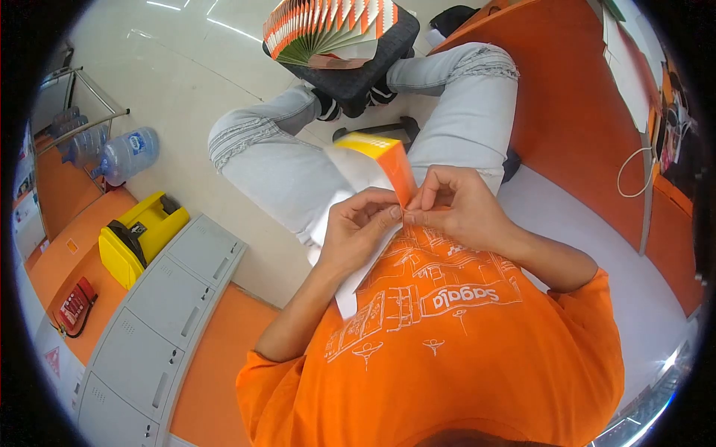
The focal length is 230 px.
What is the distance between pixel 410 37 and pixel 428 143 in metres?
0.265

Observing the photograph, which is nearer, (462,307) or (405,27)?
(462,307)

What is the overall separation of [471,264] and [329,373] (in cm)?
20.1

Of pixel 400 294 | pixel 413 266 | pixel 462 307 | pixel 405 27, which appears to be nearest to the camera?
pixel 462 307

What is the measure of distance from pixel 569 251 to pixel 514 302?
128 mm

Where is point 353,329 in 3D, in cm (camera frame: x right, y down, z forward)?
(-1.0, 11.1, 22.7)

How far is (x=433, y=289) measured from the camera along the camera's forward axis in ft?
0.771

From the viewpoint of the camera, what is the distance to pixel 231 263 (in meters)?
1.076

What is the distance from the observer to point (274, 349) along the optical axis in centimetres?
29.5

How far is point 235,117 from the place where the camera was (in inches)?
13.49

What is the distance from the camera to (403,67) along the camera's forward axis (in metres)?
0.525

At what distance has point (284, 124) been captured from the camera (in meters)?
0.460

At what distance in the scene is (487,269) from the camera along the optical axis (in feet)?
0.786

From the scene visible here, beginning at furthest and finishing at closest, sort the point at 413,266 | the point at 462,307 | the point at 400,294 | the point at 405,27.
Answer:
the point at 405,27, the point at 413,266, the point at 400,294, the point at 462,307

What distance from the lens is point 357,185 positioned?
361 mm

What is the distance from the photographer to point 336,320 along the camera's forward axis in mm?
293

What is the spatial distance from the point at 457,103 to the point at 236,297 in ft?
5.636

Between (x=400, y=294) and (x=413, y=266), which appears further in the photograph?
(x=413, y=266)

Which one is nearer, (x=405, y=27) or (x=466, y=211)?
(x=466, y=211)

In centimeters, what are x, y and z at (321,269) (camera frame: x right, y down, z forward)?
(-5.3, 5.5, 28.5)

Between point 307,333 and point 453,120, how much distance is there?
17.39 inches

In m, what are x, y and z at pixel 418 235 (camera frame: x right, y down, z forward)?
(0.080, 0.015, 0.326)

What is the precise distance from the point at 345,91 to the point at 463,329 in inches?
19.59
